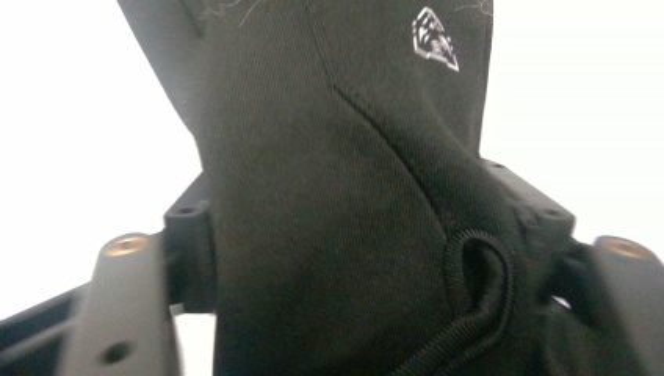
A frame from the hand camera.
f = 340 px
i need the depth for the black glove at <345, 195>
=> 2.9 in
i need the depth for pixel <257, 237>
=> 2.9 in
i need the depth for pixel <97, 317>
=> 2.2 in
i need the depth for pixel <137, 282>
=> 2.5 in
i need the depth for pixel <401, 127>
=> 3.0 in
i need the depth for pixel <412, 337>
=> 2.6 in
